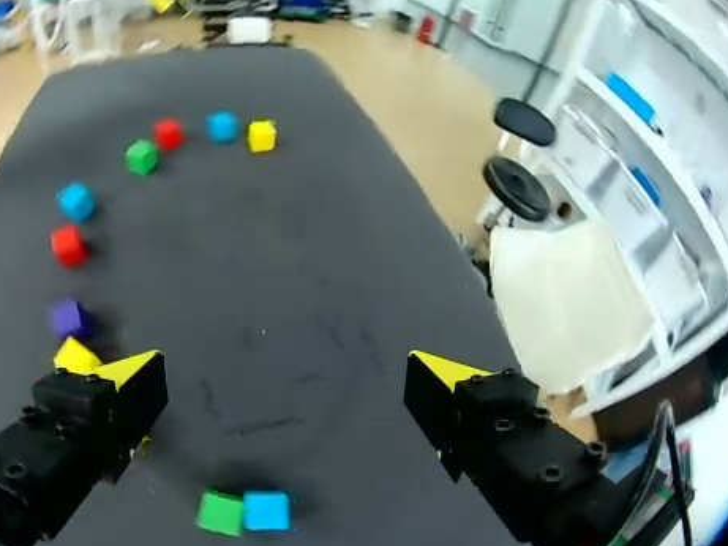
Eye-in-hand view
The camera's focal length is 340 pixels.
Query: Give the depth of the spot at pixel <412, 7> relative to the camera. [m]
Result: 3.679 m
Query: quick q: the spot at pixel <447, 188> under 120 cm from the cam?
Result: no
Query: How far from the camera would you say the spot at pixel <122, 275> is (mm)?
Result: 277 mm
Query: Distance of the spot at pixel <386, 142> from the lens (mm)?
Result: 542 mm
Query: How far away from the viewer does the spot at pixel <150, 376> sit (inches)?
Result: 3.4 in
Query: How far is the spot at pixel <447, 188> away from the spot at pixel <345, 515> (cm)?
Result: 182.7 cm
